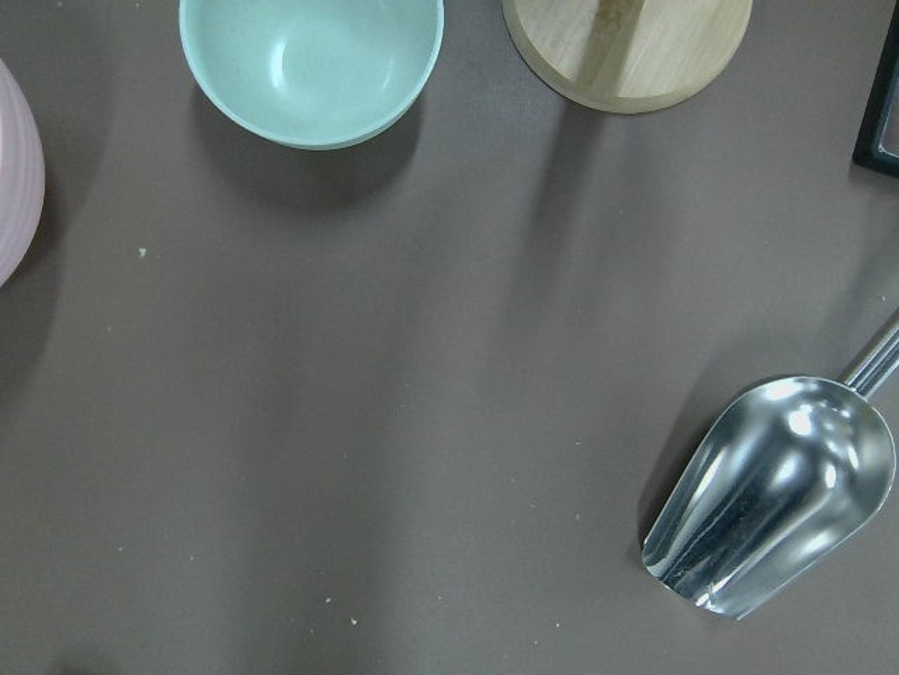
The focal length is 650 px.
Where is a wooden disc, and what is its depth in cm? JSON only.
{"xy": [613, 55], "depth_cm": 38.0}
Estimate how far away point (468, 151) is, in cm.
38.6
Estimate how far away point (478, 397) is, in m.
0.38
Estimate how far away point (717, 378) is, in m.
0.39
